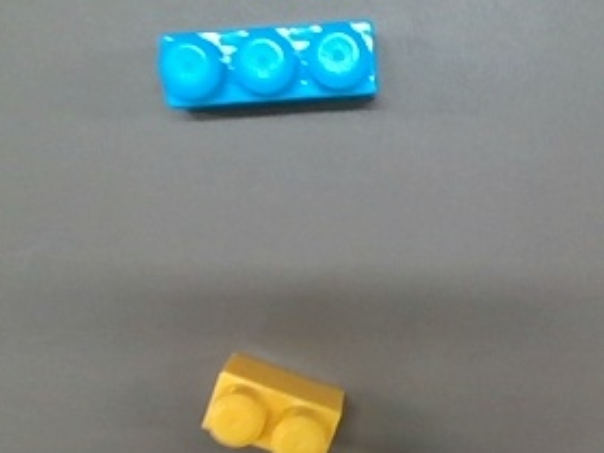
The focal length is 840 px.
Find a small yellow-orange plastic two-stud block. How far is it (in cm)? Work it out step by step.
Pixel: (269, 408)
Endpoints: (212, 392), (335, 435)
Size in the image = √((335 − 212)² + (435 − 392)²) = 130 px
True size ≈ 6.3 cm
Distance = focal length × true size / size in the image = 840 × 6.3 / 130 = 40.7 cm
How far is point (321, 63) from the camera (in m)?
0.358
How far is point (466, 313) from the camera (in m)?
0.437
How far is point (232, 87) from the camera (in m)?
0.368
